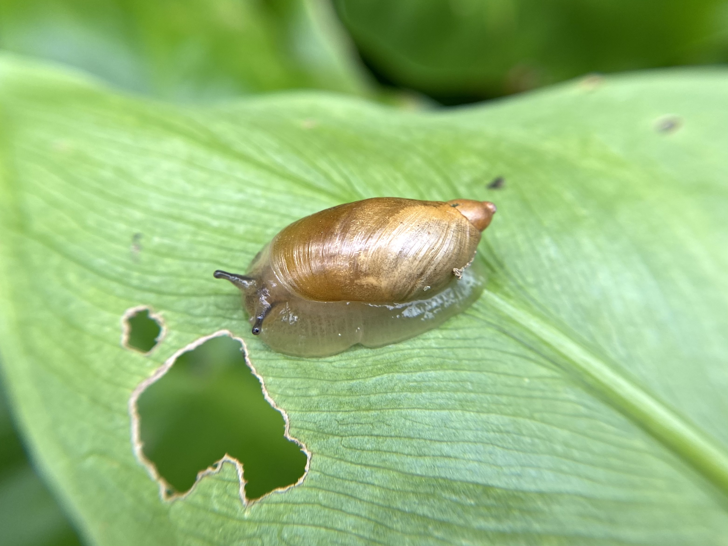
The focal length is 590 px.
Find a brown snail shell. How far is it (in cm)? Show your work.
Pixel: (363, 274)
Endpoints: (247, 309), (488, 223)
Apparent span = √((488 - 247)² + (309 - 223)²) = 256 px
Physical span ≈ 1.6 cm
Distance = focal length × physical span / apparent span = 590 × 1.6 / 256 = 3.7 cm
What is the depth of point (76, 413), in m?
0.034
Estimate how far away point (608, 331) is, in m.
0.034
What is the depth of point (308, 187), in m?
0.039
